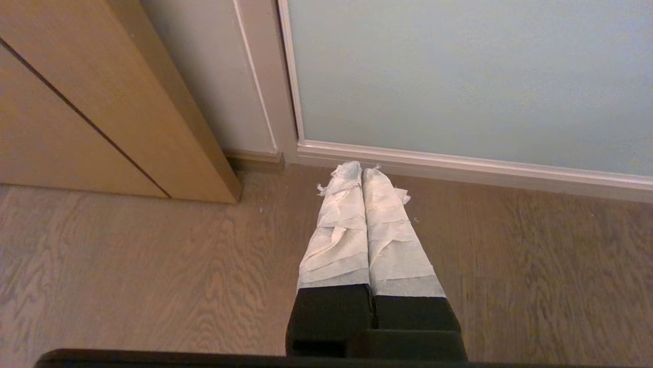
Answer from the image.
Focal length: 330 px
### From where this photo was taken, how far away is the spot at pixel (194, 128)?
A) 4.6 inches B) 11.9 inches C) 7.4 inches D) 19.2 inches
D

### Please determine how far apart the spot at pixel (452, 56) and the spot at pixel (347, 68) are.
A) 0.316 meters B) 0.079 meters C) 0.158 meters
C

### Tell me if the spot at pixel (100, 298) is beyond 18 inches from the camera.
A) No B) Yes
B

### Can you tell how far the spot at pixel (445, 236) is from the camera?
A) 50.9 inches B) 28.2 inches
B

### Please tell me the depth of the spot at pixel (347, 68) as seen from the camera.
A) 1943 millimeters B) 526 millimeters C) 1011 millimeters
B

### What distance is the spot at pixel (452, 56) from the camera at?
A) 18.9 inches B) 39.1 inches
A

